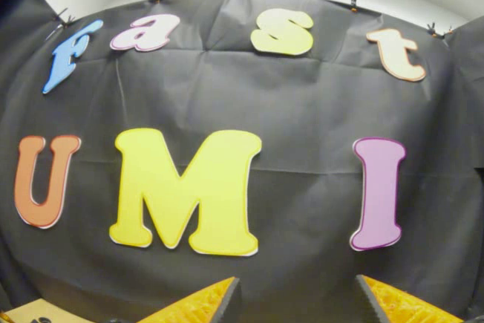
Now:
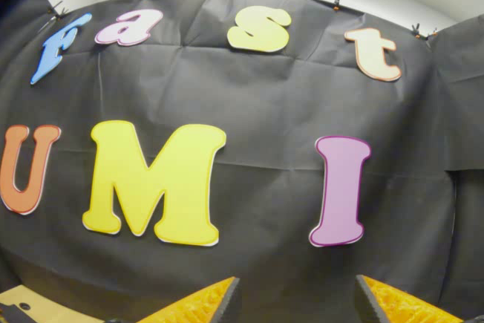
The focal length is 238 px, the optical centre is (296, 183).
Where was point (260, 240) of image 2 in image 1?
[301, 247]
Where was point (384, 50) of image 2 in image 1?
[407, 50]
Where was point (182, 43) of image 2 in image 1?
[204, 47]
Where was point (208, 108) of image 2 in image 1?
[238, 113]
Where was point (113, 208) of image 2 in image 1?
[143, 220]
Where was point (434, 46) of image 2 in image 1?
[452, 44]
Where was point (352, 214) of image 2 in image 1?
[391, 216]
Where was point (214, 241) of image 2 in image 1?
[253, 251]
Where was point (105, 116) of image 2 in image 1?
[128, 125]
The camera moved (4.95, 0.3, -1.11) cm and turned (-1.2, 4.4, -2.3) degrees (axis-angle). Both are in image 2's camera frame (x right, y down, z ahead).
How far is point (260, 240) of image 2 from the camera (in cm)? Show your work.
In image 1: (301, 247)
Lens distortion: too large to triangulate
Depth by eye: about 55.6 cm
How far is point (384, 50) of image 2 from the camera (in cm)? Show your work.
In image 1: (407, 50)
Lens distortion: too large to triangulate
Depth by eye: about 74.9 cm
